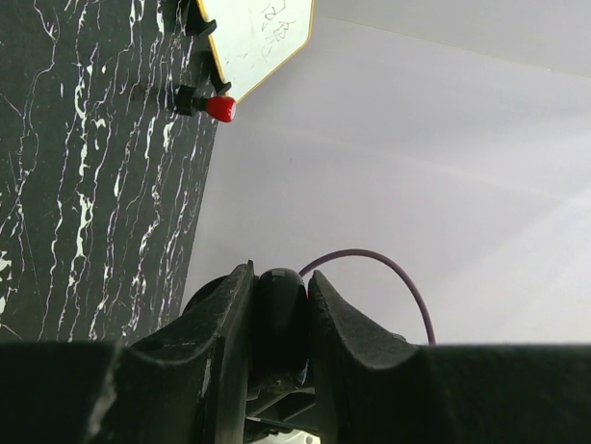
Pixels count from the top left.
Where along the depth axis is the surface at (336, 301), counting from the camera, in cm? 10.2 cm
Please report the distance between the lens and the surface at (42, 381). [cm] 3.1 cm
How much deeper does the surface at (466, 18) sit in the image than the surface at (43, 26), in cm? 42.2 cm
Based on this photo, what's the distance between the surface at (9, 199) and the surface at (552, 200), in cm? 88.6 cm
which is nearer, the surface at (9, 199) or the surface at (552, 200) the surface at (9, 199)
